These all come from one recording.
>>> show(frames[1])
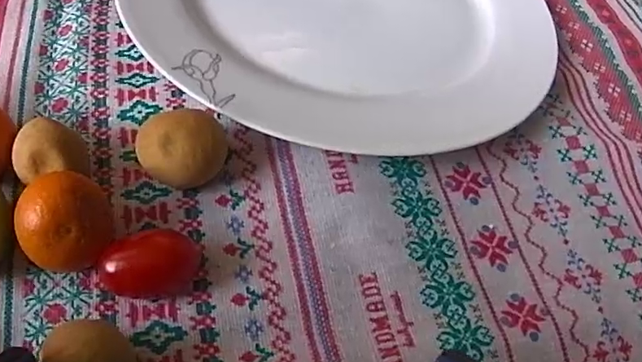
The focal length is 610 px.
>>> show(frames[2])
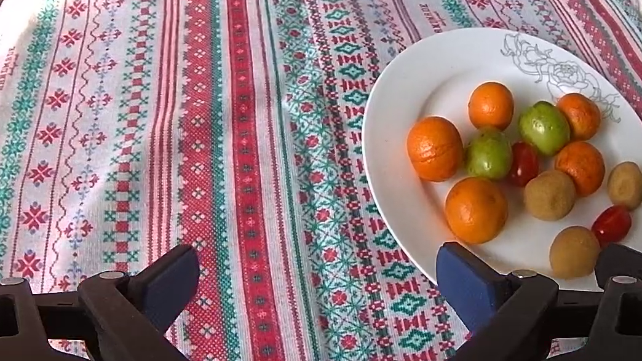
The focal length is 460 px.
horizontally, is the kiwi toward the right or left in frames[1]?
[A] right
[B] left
[B] left
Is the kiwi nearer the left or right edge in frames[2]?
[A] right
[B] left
[A] right
